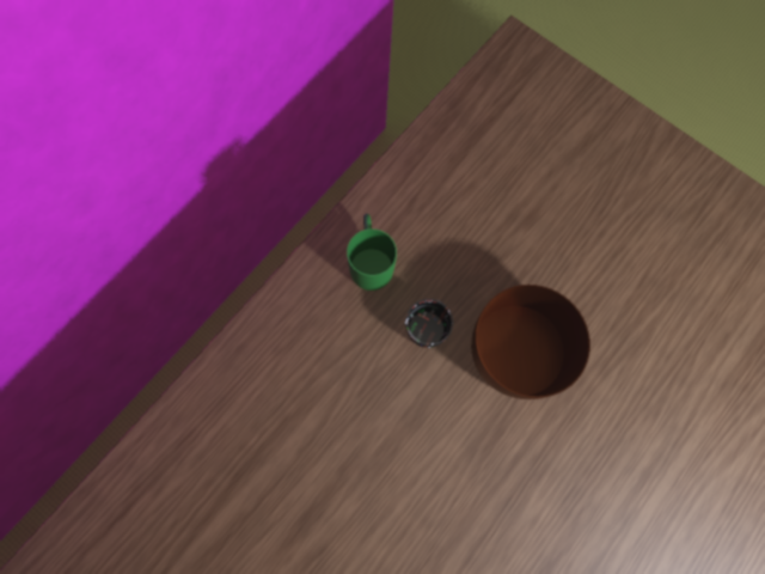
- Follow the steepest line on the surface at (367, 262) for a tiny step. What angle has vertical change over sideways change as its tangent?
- 0 deg
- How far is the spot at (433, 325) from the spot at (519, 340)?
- 0.132 m
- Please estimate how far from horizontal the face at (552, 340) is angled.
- 1 deg
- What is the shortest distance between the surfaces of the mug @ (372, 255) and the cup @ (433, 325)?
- 0.057 m
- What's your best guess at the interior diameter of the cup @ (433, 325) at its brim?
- 0.063 m
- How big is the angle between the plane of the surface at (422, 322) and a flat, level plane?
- 0 deg
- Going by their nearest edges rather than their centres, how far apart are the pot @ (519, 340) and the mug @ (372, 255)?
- 0.141 m
